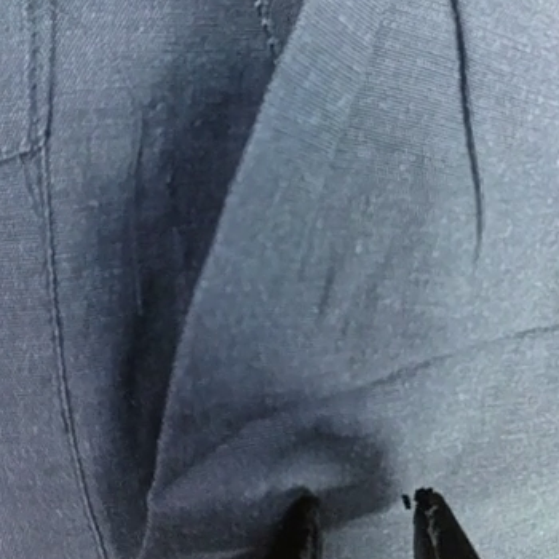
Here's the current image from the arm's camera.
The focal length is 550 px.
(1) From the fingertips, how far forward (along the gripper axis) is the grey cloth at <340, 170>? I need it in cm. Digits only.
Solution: 2.6
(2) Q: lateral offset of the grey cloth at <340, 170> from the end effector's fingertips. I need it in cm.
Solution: left by 0.5
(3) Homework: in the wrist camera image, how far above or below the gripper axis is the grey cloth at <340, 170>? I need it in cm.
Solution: up by 5.8
